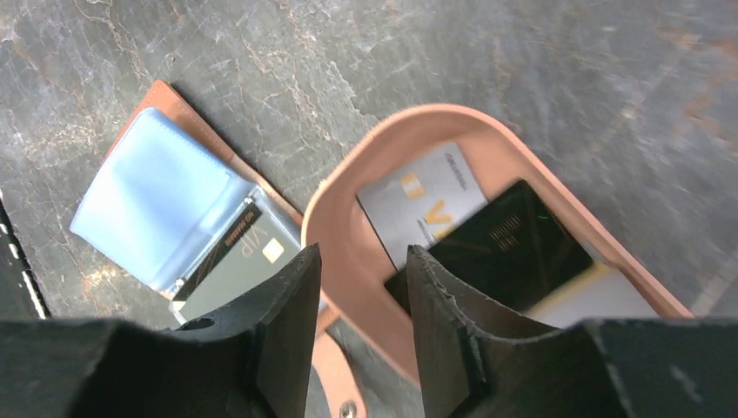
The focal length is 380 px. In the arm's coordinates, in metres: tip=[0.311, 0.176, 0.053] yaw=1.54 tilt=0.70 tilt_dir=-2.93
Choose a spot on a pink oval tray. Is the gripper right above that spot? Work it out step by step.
Pink oval tray: pixel (348, 226)
Where the gripper would land: (380, 225)
Offset right in the image ~ -0.016 m
Offset up in the image ~ 0.000 m
Image right, in the arm's axes = (cos(yaw), sin(yaw)) = (cos(1.54), sin(1.54)) = (0.031, 1.000)
Image up, in the arm's axes = (-sin(yaw), cos(yaw)) = (-1.000, 0.031)
Move = offset right * image right + offset up * image up = -0.016 * (0.031, 1.000) + 0.000 * (-1.000, 0.031) = (0.000, -0.016) m
Target = tip + move = (0.311, 0.176) + (0.000, -0.016) = (0.311, 0.160) m
Length of the move = sqrt(0.000**2 + (-0.016)**2) = 0.016 m
Lined up (within 0.02 m)? 0.016 < 0.02, so yes
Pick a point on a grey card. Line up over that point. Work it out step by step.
Grey card: pixel (239, 261)
Where the gripper would land: (380, 225)
Offset right in the image ~ -0.074 m
Offset up in the image ~ -0.021 m
Image right, in the arm's axes = (cos(yaw), sin(yaw)) = (cos(1.54), sin(1.54)) = (0.031, 1.000)
Image up, in the arm's axes = (-sin(yaw), cos(yaw)) = (-1.000, 0.031)
Move = offset right * image right + offset up * image up = -0.074 * (0.031, 1.000) + (-0.021) * (-1.000, 0.031) = (0.019, -0.075) m
Target = tip + move = (0.311, 0.176) + (0.019, -0.075) = (0.330, 0.101) m
Length of the move = sqrt(0.019**2 + (-0.075)**2) = 0.077 m
Lined up to begin with (within 0.02 m)? 0.077 >= 0.02, so no
